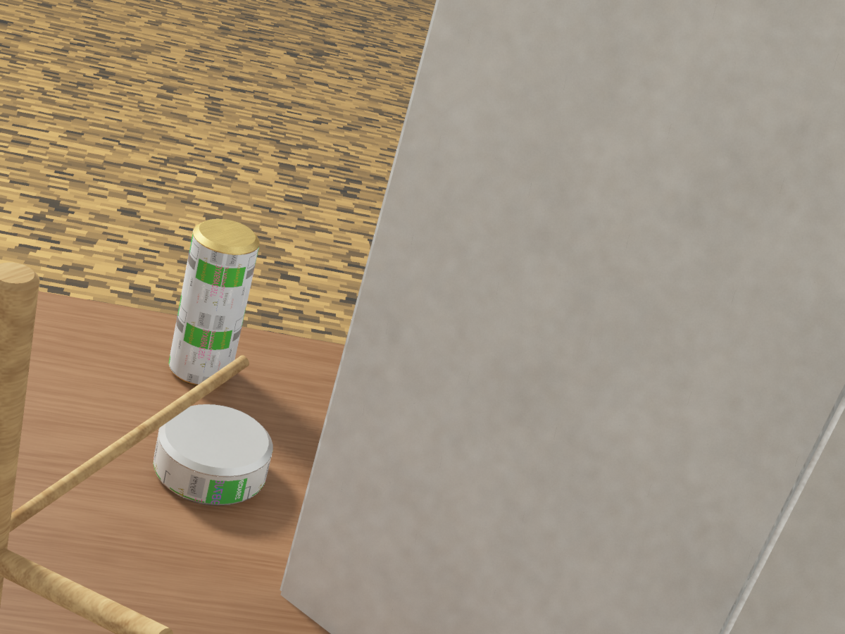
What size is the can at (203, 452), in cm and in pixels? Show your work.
True size ≈ 8.2 cm
Endpoints: (156, 444), (268, 465)
Apparent size = sqrt((268 - 156)^2 + (465 - 444)^2) = 114 px
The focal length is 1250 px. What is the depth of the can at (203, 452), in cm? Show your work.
Distance = focal length * true size / apparent size = 1250 * 8.2 / 114 = 89.9 cm
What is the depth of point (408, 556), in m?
0.77
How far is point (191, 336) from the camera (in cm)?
101.2
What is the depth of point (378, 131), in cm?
391.9
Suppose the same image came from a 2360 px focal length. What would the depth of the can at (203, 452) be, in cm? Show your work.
Distance = focal length * true size / apparent size = 2360 * 8.2 / 114 = 169.8 cm
